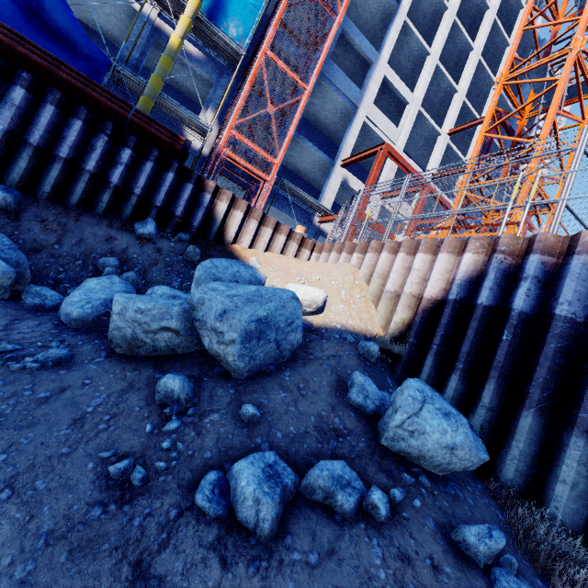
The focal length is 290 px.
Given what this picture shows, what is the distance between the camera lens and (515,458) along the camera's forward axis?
145 inches

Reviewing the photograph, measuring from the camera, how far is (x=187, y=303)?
145 inches

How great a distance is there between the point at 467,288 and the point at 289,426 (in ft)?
12.9

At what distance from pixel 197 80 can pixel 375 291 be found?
652 inches

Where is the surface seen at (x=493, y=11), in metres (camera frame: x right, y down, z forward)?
(16.63, -23.51, 24.47)

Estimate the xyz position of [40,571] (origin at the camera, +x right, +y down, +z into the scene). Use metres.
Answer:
(-1.48, 1.62, 1.72)

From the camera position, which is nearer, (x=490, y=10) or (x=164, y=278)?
(x=164, y=278)

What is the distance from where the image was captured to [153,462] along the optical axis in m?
2.43

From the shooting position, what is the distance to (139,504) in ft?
7.09

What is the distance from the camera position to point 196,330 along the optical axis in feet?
12.4

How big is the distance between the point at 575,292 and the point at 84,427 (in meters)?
5.74

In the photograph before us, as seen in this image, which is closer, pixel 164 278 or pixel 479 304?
pixel 479 304

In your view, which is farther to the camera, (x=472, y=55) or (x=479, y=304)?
(x=472, y=55)

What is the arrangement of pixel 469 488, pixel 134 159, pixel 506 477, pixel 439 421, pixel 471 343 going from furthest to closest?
pixel 134 159 > pixel 471 343 > pixel 506 477 > pixel 469 488 > pixel 439 421

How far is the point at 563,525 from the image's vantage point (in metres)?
3.19

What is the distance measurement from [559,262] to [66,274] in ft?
26.7

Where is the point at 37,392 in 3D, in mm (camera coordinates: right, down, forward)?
(-2404, 924, 2752)

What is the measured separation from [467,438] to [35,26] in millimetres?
16622

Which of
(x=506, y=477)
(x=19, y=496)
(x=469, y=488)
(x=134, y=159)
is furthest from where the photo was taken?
(x=134, y=159)

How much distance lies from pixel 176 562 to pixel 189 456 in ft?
2.41

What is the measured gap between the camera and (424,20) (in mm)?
23734

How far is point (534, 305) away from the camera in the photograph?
13.8ft

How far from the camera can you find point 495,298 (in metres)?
4.65
